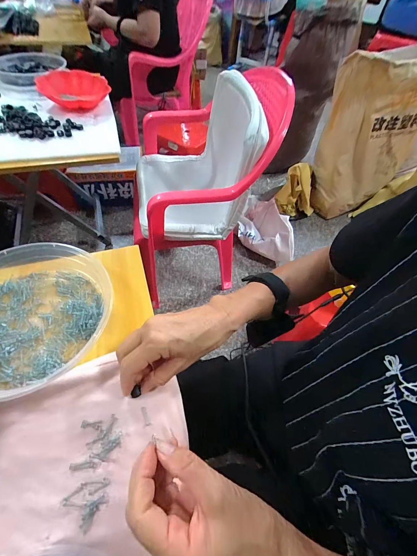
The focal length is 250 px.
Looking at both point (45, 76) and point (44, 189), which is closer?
point (45, 76)

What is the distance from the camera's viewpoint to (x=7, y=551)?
214mm

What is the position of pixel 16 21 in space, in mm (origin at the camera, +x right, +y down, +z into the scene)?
(-706, -942, 918)

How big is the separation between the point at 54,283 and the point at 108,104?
0.668 meters

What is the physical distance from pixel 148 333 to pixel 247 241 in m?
0.881

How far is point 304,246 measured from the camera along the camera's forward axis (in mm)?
1178

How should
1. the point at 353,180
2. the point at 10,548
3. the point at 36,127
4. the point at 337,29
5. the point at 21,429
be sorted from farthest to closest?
the point at 353,180, the point at 337,29, the point at 36,127, the point at 21,429, the point at 10,548

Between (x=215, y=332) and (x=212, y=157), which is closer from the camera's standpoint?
(x=215, y=332)

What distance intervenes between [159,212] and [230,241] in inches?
15.41

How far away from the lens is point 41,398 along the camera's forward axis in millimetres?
281

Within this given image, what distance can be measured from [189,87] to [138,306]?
1677 mm

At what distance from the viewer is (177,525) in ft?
0.580

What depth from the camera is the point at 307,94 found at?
3.826 ft

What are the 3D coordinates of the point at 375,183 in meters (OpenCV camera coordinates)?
(0.785, -0.445, 1.178)

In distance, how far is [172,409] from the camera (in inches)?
11.25

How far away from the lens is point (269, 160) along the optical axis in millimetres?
547

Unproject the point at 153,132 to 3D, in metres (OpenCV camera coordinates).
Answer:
(-0.240, -0.632, 1.088)

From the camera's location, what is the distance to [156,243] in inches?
28.48

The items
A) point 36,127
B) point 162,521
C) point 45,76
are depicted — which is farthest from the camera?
point 45,76

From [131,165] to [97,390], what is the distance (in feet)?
3.525

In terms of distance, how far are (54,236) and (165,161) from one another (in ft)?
1.950

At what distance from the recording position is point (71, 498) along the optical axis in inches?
9.33

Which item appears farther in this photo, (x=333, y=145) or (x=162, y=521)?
(x=333, y=145)
